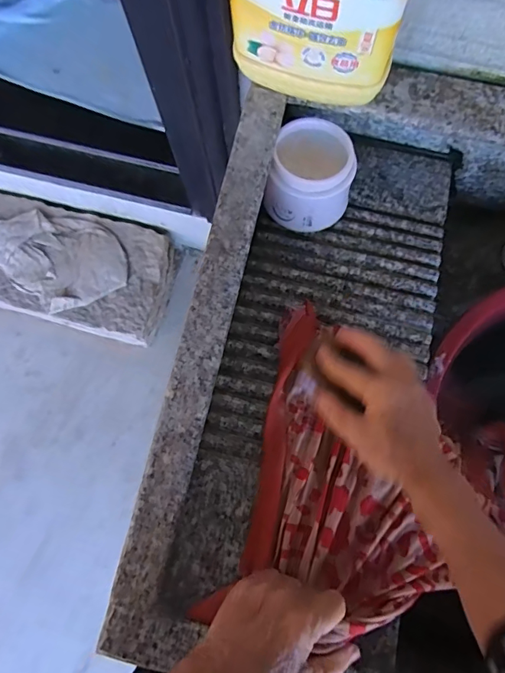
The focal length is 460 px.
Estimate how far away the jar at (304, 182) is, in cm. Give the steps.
Edge pixels: (310, 117), (310, 232)
Real span ~ 12.4 cm
Span in the image = 232 - 117 = 115 px
Distance = focal length * real span / span in the image = 460 * 12.4 / 115 = 49.6 cm
